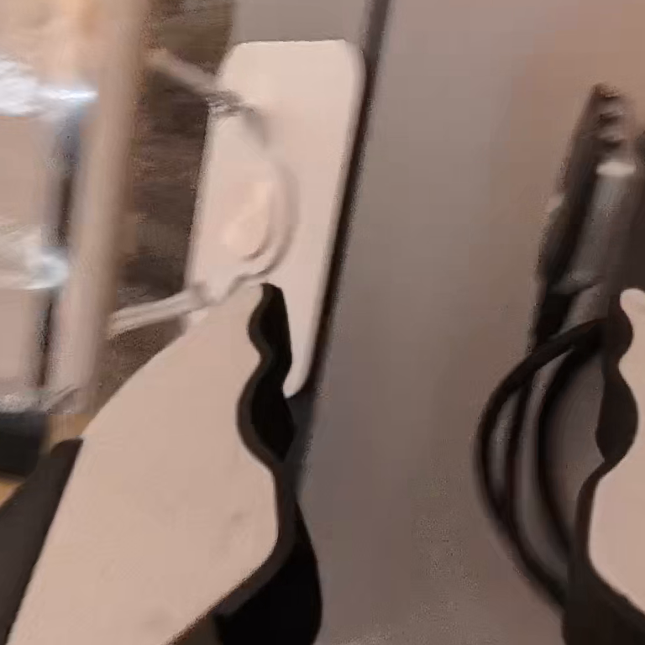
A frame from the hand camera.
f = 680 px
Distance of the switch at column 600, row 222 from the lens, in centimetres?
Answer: 18.7 centimetres
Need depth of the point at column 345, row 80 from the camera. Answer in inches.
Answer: 16.0 inches
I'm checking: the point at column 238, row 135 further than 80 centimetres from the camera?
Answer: No
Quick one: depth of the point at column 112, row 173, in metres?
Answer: 0.329 metres
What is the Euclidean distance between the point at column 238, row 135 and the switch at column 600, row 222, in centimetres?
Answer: 35.4 centimetres
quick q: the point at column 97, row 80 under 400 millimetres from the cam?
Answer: Yes
